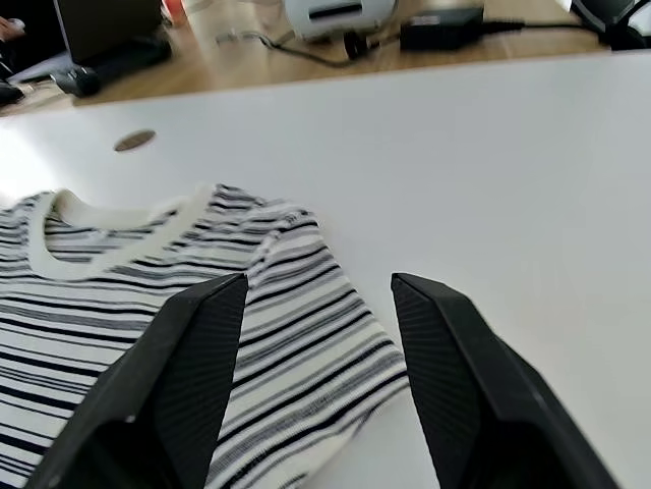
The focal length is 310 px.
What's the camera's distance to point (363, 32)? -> Around 46.3 cm
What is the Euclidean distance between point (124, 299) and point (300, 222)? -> Around 11.9 cm
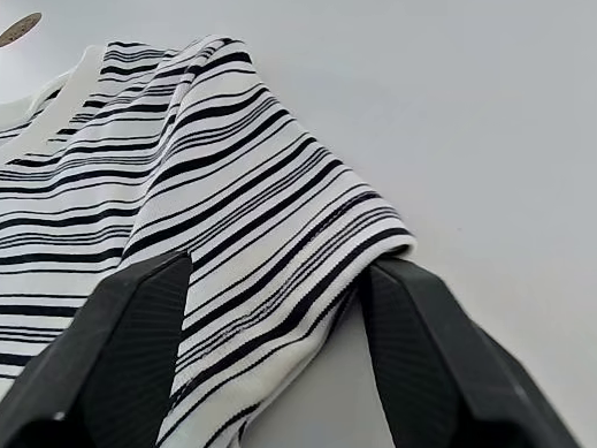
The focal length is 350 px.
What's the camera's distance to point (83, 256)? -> Around 13.4 cm
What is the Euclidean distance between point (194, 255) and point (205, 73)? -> Around 9.4 cm
